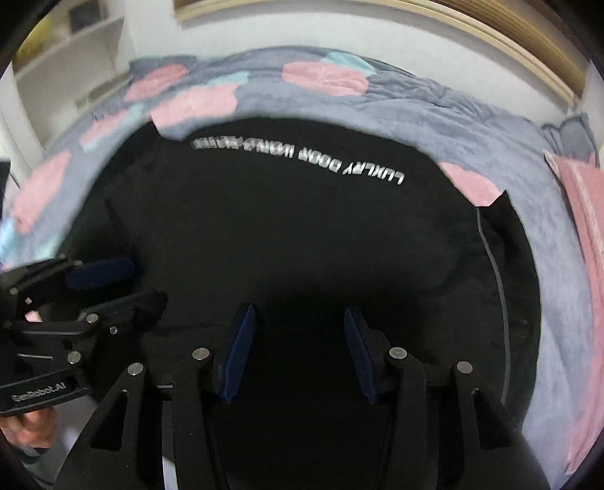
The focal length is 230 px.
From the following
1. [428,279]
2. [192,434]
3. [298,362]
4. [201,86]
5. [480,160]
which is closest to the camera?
[192,434]

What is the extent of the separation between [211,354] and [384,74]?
664 millimetres

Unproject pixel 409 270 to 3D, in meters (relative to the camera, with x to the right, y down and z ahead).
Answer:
(0.070, 0.013, 0.138)

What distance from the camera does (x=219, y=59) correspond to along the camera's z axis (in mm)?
544

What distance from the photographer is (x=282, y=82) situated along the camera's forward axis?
426 mm

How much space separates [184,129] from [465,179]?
0.474 metres

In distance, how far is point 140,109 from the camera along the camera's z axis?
0.448 metres

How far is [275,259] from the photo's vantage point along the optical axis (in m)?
0.139

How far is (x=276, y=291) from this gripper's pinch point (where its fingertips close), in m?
0.020

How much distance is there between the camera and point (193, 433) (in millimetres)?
38

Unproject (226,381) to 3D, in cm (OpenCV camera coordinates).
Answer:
(-2.4, 4.2, 6.3)

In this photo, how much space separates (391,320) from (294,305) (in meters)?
0.057

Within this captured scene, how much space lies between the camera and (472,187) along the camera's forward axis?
0.881ft

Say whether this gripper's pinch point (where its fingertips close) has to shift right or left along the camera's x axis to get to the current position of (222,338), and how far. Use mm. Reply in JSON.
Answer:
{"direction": "left", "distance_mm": 32}

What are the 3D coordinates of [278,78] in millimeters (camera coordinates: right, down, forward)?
(-55, -412, 440)

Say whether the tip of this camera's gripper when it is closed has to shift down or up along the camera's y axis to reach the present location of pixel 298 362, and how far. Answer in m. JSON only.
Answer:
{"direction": "down", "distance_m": 0.022}

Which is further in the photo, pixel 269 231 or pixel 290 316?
pixel 269 231

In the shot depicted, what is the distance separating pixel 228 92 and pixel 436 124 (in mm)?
442

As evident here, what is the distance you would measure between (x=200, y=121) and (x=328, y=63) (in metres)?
0.388

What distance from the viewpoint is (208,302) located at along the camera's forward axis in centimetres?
12.8

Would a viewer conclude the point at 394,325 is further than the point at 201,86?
No

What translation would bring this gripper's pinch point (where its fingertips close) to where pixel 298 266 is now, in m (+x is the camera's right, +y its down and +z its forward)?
(-0.003, -0.027, 0.007)

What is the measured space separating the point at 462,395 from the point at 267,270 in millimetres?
117

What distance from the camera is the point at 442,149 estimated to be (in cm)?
31.6

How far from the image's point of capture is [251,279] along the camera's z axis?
0.133 metres

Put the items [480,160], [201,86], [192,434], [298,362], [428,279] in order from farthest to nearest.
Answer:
1. [201,86]
2. [480,160]
3. [428,279]
4. [298,362]
5. [192,434]

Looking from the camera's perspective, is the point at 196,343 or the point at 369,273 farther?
the point at 369,273
